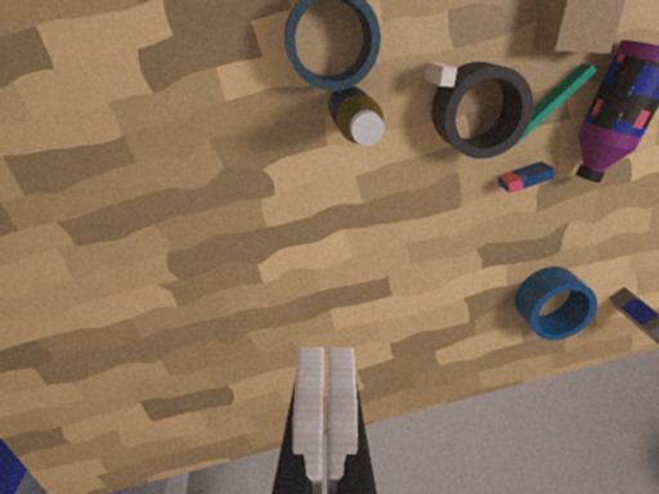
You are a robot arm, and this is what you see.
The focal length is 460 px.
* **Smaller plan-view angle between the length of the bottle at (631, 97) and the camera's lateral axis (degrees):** 76
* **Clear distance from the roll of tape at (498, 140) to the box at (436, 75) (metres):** 0.005
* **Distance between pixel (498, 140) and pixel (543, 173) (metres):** 0.082
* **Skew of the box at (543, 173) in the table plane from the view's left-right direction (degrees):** 17
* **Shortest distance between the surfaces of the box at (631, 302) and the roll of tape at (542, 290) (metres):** 0.057
